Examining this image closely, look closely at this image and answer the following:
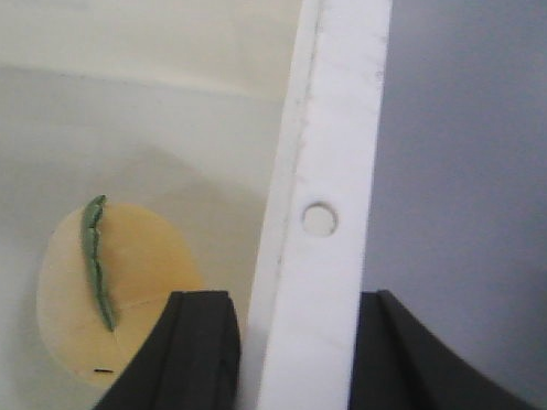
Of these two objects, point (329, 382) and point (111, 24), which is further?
point (111, 24)

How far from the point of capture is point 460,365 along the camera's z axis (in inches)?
3.30

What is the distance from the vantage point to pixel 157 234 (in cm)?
25.5

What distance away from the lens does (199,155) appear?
0.33 meters

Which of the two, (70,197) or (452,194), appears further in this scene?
(452,194)

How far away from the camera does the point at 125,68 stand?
0.33 meters

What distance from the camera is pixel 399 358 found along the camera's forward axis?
8.8 cm

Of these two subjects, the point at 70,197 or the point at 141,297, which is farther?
the point at 70,197

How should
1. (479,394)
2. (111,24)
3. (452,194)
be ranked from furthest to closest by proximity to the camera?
(452,194) > (111,24) > (479,394)

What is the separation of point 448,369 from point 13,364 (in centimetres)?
27.2

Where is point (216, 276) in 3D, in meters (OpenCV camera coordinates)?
(-0.031, 0.039, 0.302)

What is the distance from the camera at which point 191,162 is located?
329 mm

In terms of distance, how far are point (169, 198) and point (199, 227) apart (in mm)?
26

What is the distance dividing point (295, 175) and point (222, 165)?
23.5 centimetres

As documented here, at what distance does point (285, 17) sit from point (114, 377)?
0.17 meters

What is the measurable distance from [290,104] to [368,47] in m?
0.02

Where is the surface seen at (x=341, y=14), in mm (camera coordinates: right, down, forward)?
(14, -40, 113)

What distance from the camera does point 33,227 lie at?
12.55 inches

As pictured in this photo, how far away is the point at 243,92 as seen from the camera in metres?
0.34

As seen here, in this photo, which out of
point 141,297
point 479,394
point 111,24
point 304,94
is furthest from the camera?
point 111,24

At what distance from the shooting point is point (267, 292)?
91mm

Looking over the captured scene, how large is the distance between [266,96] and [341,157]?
243 millimetres

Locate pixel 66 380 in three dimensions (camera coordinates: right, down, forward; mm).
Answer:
(-105, 89, 284)
